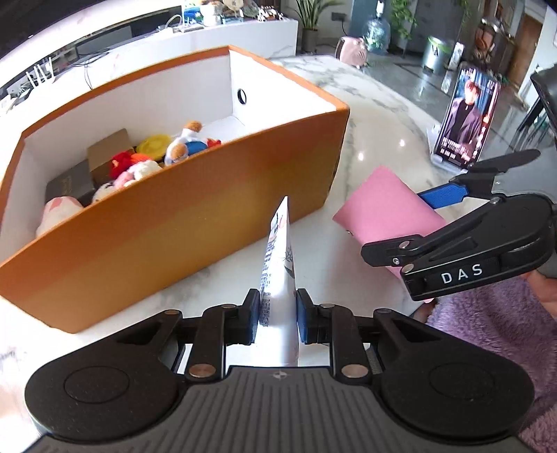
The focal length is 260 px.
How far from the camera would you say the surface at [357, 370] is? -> About 0.060 m.
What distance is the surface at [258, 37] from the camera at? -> About 1.396 m.
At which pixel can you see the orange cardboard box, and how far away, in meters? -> [195, 227], 0.178 m
